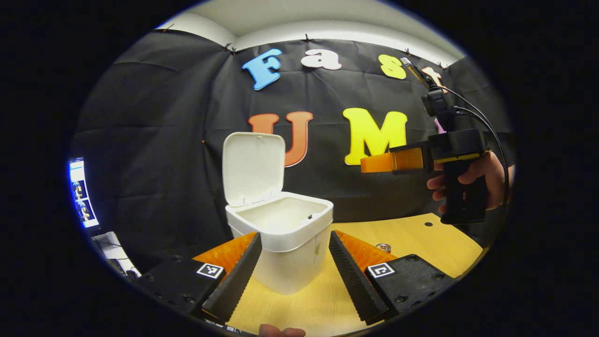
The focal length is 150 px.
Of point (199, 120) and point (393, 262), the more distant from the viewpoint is point (199, 120).
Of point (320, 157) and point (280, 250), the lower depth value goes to point (280, 250).
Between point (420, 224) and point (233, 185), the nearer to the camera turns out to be point (233, 185).
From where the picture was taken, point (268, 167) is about 41.1 cm away.
